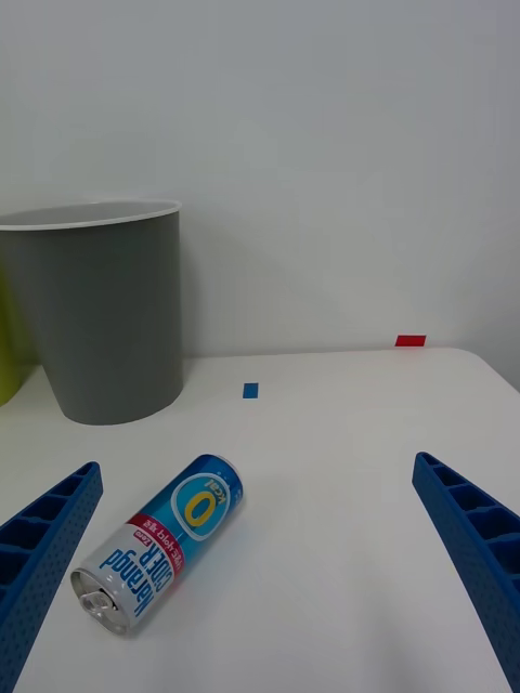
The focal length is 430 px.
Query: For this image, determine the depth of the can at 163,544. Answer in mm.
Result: About 286mm from the camera.
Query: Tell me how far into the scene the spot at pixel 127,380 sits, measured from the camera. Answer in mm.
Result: Roughly 472mm from the viewpoint.
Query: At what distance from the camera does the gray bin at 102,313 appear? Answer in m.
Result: I'd say 0.426m.
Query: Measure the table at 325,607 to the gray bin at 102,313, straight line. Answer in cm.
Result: About 32.3cm apart.
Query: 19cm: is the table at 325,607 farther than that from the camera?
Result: Yep
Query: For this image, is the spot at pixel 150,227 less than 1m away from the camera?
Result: Yep
